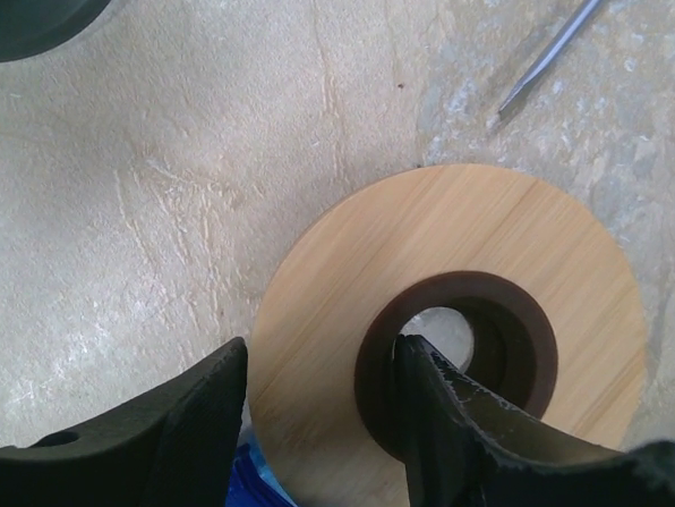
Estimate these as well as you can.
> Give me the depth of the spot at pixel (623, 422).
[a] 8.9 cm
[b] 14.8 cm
b
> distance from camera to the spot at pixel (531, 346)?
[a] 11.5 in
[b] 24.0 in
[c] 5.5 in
c
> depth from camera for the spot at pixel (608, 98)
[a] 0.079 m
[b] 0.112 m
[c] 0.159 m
c
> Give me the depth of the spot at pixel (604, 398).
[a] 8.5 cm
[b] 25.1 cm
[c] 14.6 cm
c
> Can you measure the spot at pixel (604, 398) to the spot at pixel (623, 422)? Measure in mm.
12 mm
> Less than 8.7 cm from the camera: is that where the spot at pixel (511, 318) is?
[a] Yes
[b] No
b
